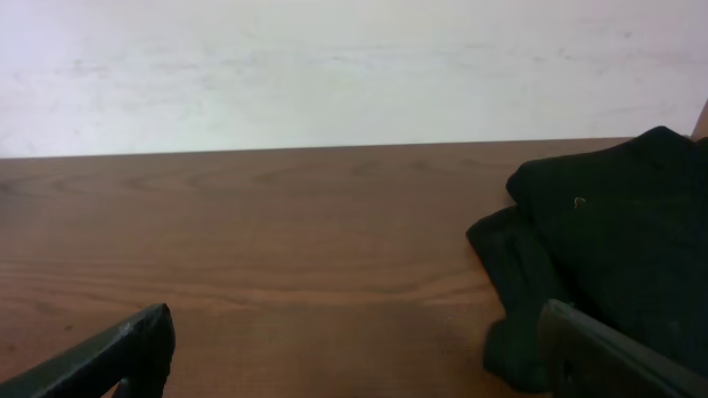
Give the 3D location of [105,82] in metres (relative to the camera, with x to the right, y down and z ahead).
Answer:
(-0.386, -0.181, 0.567)

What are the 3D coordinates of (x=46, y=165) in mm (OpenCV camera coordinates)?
(-502, -54, 595)

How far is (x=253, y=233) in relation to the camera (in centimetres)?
41.6

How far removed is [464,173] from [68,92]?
2.040 ft

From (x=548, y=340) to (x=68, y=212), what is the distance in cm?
56.0

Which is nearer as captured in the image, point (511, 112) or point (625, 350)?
point (625, 350)

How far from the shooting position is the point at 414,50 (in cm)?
53.8

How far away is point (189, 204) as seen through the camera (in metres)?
0.475

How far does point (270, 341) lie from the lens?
0.960 ft

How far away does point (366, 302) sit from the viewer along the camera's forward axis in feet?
1.064

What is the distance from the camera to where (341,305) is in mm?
323

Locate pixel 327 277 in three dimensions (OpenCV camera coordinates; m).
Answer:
(-0.025, 0.075, 0.353)

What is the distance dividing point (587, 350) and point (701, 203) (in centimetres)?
35.1

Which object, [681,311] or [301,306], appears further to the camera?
[301,306]

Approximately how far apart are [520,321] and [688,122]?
56.0cm

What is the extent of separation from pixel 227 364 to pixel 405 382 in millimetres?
132

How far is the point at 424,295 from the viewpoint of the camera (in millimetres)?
328

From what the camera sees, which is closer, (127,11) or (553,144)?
(127,11)

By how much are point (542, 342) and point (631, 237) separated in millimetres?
257

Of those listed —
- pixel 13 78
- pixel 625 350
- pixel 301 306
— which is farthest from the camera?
pixel 13 78

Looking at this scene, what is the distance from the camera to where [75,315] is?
1.055 ft

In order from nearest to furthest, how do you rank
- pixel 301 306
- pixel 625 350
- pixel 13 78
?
pixel 625 350 → pixel 301 306 → pixel 13 78

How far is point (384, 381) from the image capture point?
260 millimetres
